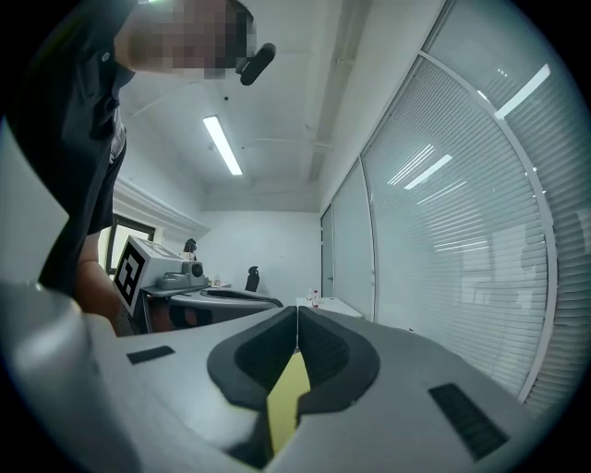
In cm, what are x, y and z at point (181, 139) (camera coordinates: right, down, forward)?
(-219.7, -186.1, 192.2)

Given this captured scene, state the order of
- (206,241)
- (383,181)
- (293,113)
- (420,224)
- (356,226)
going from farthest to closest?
1. (206,241)
2. (293,113)
3. (356,226)
4. (383,181)
5. (420,224)

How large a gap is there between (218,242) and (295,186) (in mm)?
2429

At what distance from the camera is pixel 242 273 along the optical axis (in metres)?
3.020

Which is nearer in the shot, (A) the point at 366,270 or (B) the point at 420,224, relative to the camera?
(B) the point at 420,224

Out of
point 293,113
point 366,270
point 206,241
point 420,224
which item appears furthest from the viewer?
point 206,241

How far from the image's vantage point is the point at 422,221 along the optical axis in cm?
62.9

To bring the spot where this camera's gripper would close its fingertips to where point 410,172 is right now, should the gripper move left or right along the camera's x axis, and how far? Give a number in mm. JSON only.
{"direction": "right", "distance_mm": 731}

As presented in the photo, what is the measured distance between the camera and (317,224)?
335.6 cm

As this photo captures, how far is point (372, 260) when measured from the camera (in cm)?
111.0

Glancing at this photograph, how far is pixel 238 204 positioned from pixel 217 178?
93.1 cm

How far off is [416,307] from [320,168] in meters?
3.337

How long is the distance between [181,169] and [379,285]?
13.044 ft

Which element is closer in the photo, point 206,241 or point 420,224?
point 420,224

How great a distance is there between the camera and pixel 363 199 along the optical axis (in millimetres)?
1331

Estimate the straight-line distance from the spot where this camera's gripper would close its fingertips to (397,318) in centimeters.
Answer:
107.9

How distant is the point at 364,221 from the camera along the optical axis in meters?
1.315

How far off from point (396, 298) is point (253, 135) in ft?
10.095

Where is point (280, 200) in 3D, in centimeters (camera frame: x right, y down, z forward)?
(-38.7, -92.2, 345.1)

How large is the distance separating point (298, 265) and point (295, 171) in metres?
2.287

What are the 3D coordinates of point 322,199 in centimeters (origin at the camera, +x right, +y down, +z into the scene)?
(62.1, -85.7, 310.7)

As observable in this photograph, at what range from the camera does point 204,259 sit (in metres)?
3.037

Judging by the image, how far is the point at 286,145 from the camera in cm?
249.9

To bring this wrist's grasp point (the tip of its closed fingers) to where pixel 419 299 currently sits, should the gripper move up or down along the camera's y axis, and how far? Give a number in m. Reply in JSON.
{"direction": "down", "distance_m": 0.306}

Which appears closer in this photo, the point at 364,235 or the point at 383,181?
the point at 383,181

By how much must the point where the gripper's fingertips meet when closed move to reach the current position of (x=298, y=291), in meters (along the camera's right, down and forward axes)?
(0.077, 1.175, 2.895)

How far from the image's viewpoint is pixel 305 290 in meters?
3.012
